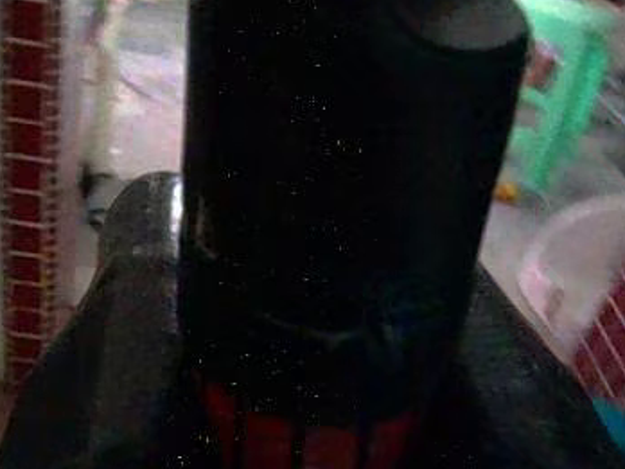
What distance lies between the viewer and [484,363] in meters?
0.065

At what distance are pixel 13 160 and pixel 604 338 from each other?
0.931m

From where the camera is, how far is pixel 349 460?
63 millimetres

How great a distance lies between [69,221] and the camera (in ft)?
3.128

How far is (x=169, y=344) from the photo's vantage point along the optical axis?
63 mm

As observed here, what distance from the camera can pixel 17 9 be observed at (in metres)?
0.700

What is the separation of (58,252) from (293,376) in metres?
0.909

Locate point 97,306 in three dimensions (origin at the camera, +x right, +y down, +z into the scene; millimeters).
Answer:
(-20, 7, 67)

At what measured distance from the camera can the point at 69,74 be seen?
2.622 feet

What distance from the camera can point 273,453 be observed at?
0.063 m

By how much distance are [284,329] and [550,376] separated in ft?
0.079

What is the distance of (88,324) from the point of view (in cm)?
6.5

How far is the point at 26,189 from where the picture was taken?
825mm

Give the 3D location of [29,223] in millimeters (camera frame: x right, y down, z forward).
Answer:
(-341, -12, 852)

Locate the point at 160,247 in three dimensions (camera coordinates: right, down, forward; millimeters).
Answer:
(-15, 1, 73)

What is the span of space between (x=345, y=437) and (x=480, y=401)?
0.037 ft
